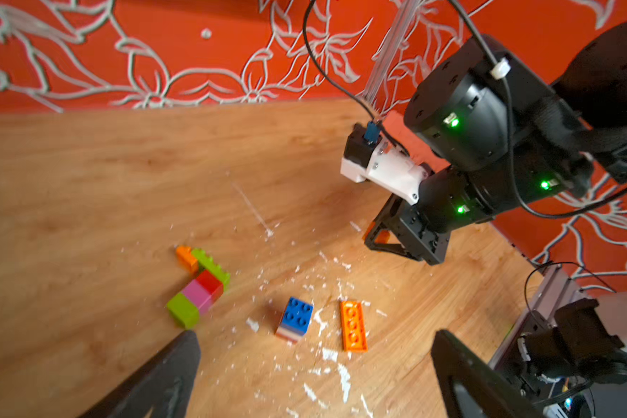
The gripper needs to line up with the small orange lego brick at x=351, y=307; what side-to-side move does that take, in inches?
Looks like 2in to the right.

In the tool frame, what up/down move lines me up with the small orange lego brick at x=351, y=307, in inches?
Move 8in down.

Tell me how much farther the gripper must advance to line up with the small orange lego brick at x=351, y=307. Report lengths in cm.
20cm along the approach axis.

